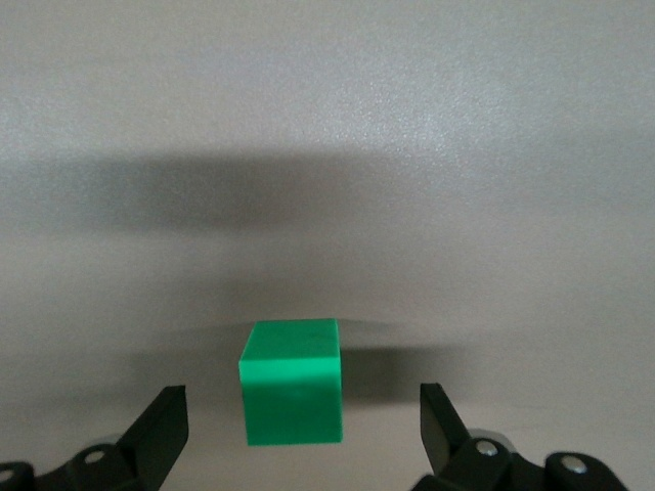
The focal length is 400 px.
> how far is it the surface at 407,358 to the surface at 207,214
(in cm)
Looks like 10.3 centimeters.
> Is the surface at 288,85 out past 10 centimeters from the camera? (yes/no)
Yes
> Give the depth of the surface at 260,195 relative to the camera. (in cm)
15.4 centimeters or so.
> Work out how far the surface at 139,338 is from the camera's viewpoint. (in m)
About 0.167 meters.
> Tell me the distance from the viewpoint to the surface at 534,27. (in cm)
Depth: 14.0 centimeters.
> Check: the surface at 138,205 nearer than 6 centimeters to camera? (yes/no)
No
